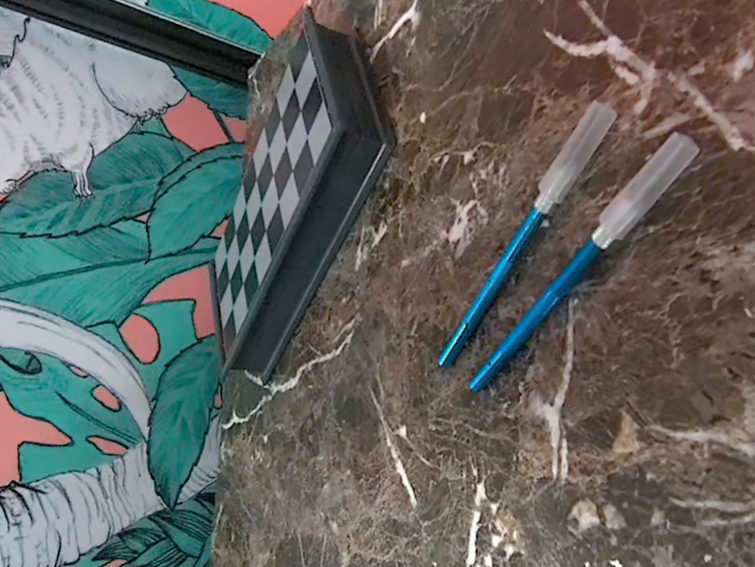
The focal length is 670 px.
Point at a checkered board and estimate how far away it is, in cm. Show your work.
Position in the image: (299, 189)
Edge pixels: (261, 381), (342, 34)
Span in the image = sqrt((342 - 261)^2 + (381 - 34)^2) = 356 px
Actual span ≈ 26.2 cm
Distance = focal length * actual span / span in the image = 670 * 26.2 / 356 = 49.3 cm
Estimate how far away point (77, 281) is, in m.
0.656
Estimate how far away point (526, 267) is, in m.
0.311
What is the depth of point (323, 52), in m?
0.450
